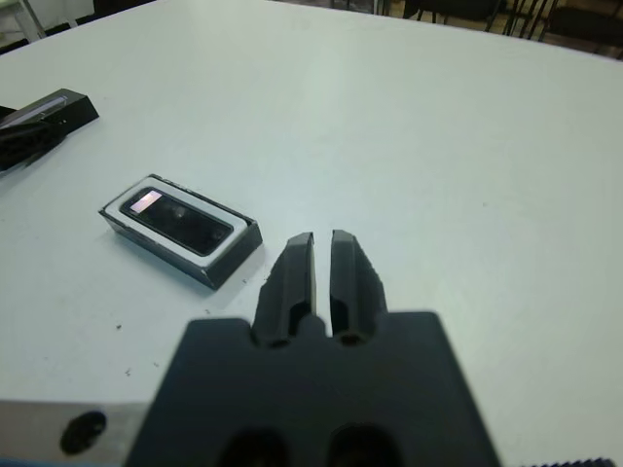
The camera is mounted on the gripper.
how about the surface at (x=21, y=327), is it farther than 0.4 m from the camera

No

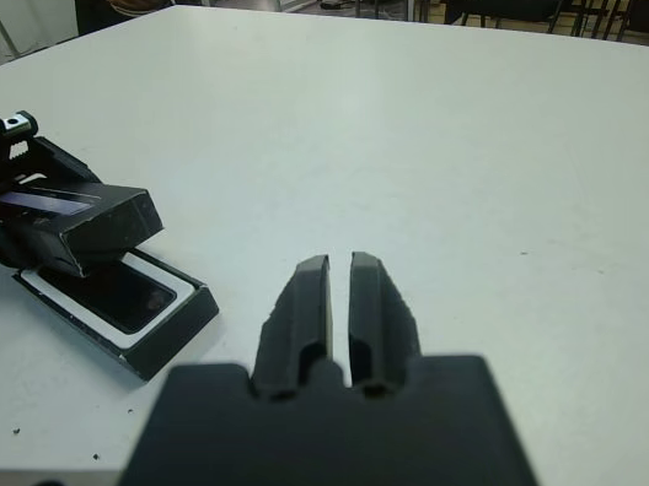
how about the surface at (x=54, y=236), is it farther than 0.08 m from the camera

Yes

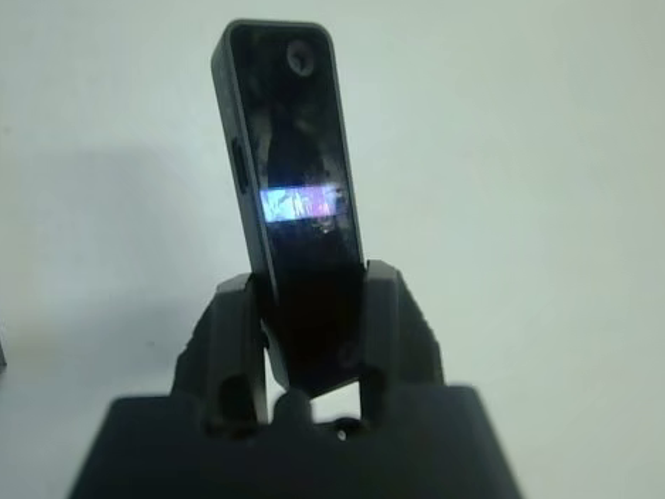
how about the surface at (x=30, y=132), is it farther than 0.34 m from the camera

No

